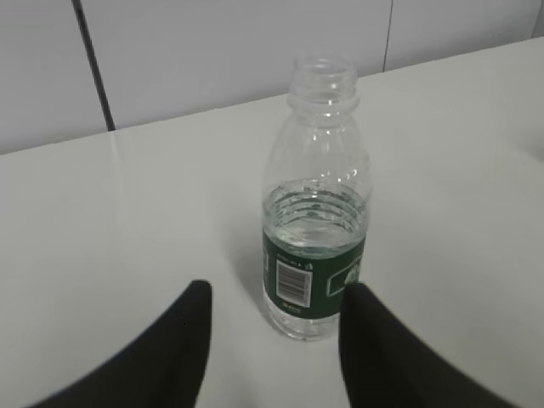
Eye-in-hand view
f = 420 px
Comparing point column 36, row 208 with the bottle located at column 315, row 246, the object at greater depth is point column 36, row 208.
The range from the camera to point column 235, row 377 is 243mm.
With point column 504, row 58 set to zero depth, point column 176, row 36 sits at -178mm.
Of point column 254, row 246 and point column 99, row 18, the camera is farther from point column 99, row 18.
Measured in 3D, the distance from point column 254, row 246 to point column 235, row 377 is 110mm.
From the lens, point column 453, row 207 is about 365mm away.
